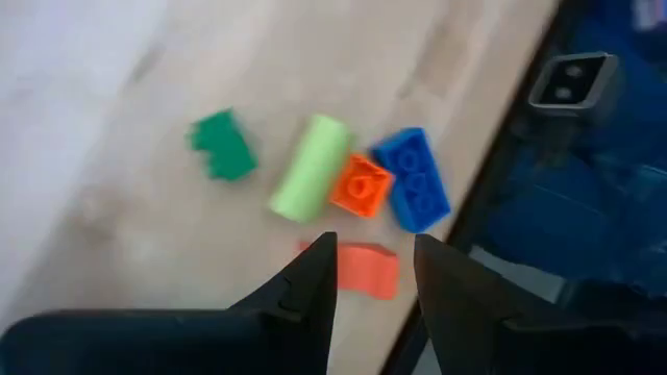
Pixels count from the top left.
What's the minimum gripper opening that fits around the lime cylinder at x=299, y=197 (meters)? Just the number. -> 0.026
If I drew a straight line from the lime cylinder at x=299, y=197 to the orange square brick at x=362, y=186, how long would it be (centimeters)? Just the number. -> 4.1
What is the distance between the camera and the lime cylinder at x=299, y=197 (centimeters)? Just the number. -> 18.6
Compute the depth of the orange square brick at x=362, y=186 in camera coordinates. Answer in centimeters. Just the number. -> 20.5
